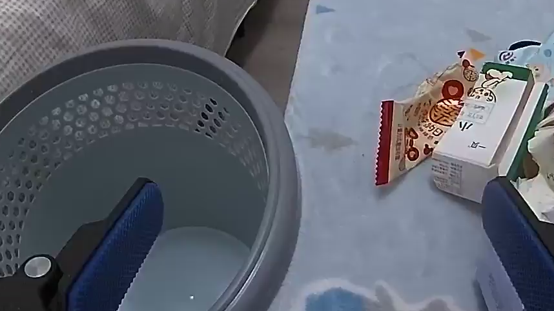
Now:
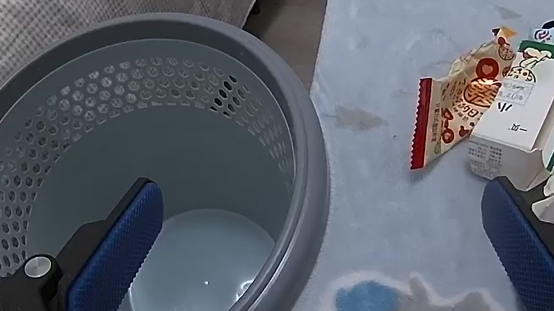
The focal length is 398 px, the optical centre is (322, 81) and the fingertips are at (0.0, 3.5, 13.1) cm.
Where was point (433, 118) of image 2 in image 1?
[396, 137]
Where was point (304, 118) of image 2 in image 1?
[277, 137]
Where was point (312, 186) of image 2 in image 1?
[283, 200]
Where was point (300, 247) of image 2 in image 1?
[274, 252]
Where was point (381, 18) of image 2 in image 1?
[355, 43]
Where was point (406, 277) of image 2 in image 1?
[372, 284]
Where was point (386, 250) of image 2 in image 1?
[355, 259]
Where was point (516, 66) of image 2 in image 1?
[478, 87]
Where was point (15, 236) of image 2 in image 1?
[8, 249]
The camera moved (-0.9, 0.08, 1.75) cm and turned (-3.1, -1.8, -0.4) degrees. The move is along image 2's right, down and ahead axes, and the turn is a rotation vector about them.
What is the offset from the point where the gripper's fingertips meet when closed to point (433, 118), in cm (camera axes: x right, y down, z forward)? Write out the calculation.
Same point in image 1: (396, 137)
Lens distortion: small
With the camera's turn undone = (396, 137) rotated by (3.1, 1.8, 0.4) degrees = (408, 116)
Shift in x = 408 - 433 = -25 px
Pixels from centre = 408 - 322 = 86 px
Depth = (focal length × move right - pixels from centre × move ahead) / shift = (398 × (-0.9) - 86 × 1.75) / (-25) = (-358.2 - 150.5) / (-25) = -508.7 / (-25) = 20.3 cm
Right of the camera = (x - centre x) × depth / focal length = (433 - 322) × 20.3 / 398 = 5.7 cm
Down from the camera = (y - centre y) × depth / focal length = (118 - 81) × 20.3 / 398 = 1.9 cm
From the fingertips = (right, down, depth) - fingertips = (5.7, 1.9, 20.3) - (0.0, 3.5, 13.1) = (5.7, -1.6, 7.2) cm
Between the fingers? no
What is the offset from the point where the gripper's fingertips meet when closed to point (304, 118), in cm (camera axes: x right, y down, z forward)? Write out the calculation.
Same point in image 1: (277, 137)
Lens distortion: too large to triangulate
Depth ≈ 21.4 cm
Right of the camera = (x - centre x) × depth / focal length = (304 - 322) × 21.4 / 398 = -1.0 cm
Down from the camera = (y - centre y) × depth / focal length = (118 - 81) × 21.4 / 398 = 2.0 cm
From the fingertips = (right, down, depth) - fingertips = (-1.0, 2.0, 21.4) - (0.0, 3.5, 13.1) = (-1.0, -1.5, 8.3) cm
Between the fingers? no
